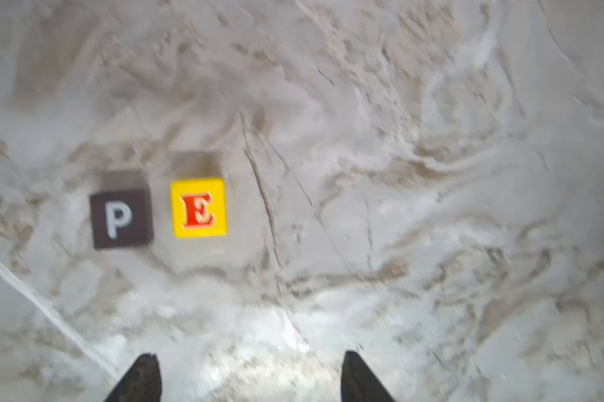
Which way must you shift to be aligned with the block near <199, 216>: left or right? Hmm, left.
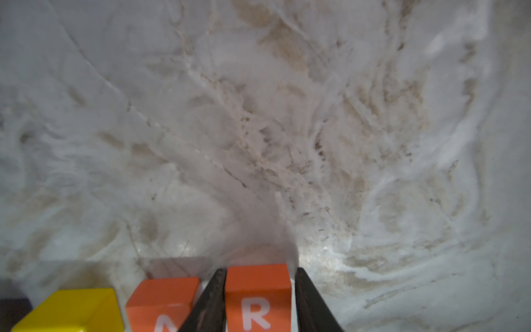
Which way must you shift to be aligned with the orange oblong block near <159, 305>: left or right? Hmm, left.
